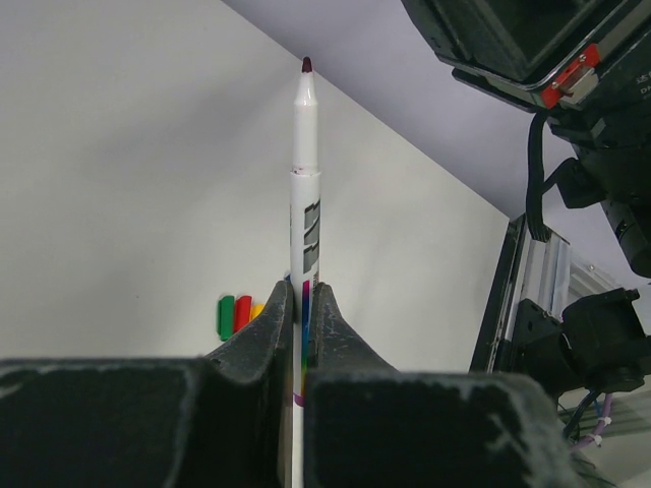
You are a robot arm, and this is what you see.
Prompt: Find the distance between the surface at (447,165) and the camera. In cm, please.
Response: 68.5

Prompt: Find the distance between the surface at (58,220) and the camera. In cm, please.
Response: 34.9

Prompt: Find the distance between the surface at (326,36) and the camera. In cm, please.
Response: 64.1

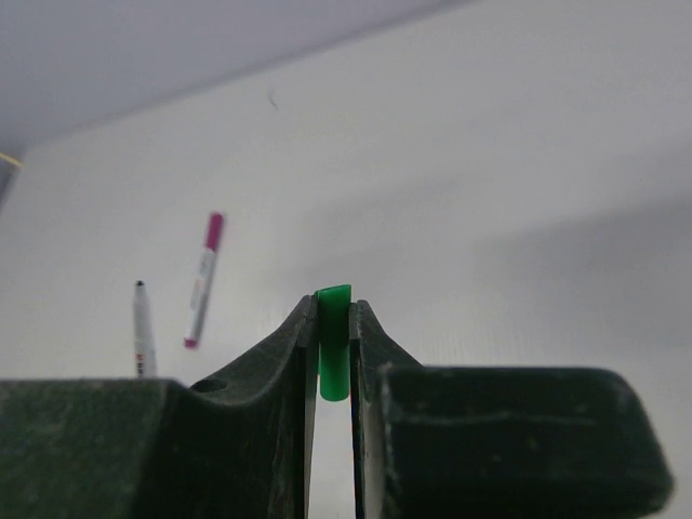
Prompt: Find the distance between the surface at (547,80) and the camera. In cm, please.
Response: 37.0

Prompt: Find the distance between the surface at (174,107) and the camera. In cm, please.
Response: 57.6

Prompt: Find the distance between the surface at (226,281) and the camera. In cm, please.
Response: 41.7

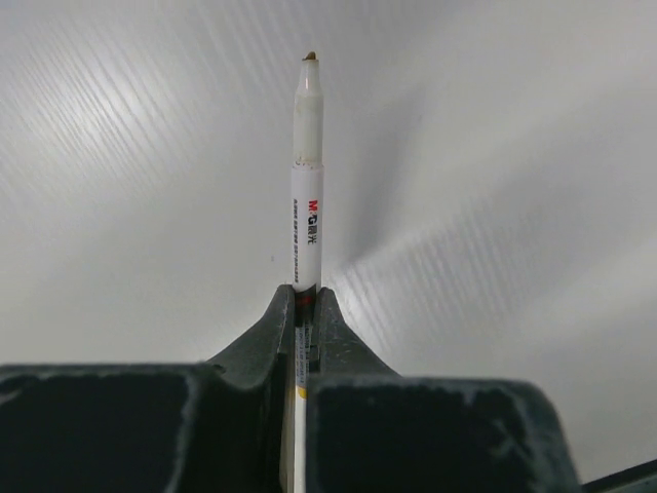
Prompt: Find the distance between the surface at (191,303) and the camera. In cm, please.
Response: 19.3

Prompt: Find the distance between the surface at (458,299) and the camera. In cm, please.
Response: 19.2

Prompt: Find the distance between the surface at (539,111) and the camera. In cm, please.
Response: 16.8

